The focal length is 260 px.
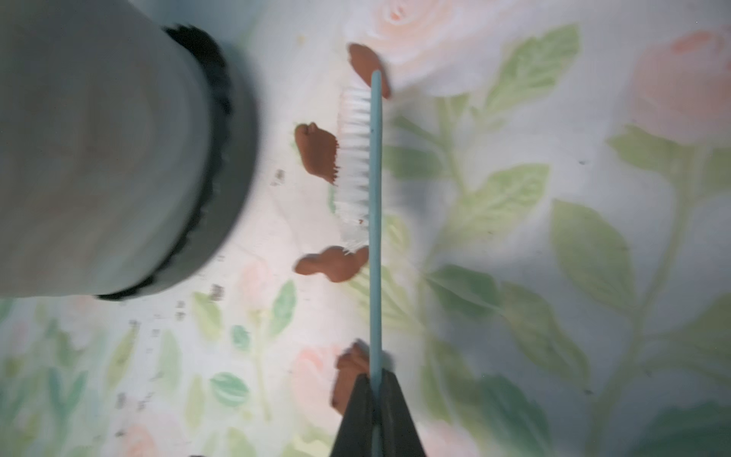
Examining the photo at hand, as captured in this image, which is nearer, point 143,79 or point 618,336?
point 618,336

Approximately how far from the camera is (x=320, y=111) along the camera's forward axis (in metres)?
0.177

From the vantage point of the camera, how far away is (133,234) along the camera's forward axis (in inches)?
6.26

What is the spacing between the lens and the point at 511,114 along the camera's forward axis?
13.2 centimetres

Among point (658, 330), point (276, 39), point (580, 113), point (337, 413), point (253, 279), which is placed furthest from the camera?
point (276, 39)

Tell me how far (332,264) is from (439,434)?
0.319 ft

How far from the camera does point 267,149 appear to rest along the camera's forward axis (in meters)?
0.190

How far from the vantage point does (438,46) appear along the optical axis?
153mm

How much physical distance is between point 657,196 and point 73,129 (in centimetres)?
26.3

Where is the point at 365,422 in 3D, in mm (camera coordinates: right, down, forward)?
(-1, 48, 70)

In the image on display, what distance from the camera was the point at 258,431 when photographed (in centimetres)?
15.9

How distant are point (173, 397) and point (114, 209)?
0.434ft

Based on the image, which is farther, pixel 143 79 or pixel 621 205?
pixel 143 79

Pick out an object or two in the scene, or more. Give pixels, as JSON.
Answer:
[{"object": "brush", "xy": [375, 221]}]

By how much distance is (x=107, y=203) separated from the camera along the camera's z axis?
14.1 centimetres

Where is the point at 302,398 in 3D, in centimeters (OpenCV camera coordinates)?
(-3.8, 9.0, 15.1)

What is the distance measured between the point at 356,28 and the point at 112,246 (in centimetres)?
20.3

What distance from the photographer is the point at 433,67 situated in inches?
5.99
